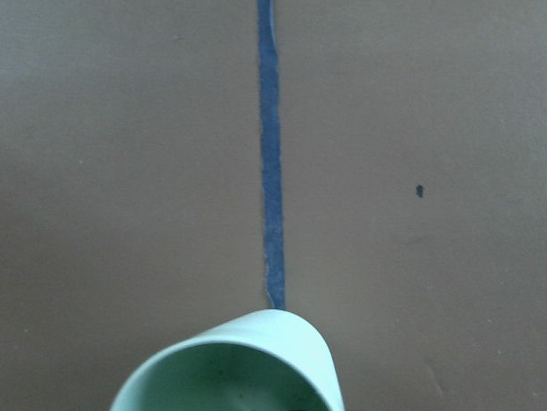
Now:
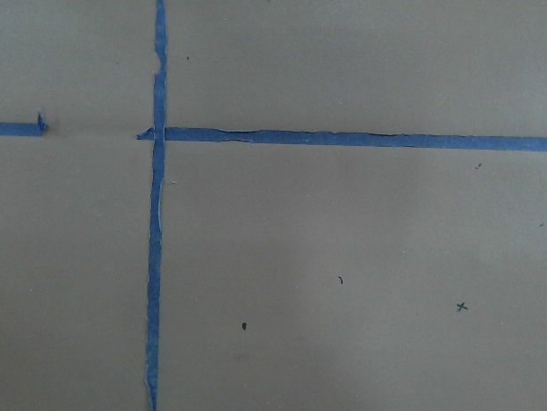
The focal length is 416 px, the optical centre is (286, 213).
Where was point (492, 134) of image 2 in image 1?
out of view
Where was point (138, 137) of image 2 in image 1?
out of view
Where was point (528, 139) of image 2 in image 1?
out of view
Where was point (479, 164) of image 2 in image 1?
out of view
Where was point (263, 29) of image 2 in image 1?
out of view
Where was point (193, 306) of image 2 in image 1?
[336, 166]
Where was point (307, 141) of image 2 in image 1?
out of view
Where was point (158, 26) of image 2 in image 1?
out of view
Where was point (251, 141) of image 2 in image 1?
out of view
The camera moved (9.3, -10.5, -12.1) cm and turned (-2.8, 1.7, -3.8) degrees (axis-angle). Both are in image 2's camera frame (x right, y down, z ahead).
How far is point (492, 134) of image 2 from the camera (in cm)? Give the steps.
Match in image 1: out of view, so can't triangulate
Depth by eye ≈ 31.3 cm
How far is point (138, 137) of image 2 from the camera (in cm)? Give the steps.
Match in image 1: out of view, so can't triangulate
Depth by eye ≈ 32.2 cm
